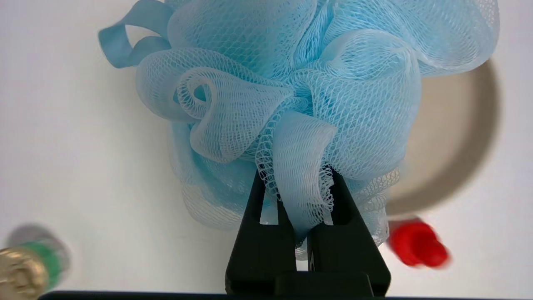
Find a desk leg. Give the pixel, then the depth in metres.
There isn't a desk leg in this view.
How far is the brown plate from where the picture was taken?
0.290 m
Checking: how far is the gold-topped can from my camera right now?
0.277 m
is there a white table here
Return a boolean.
true
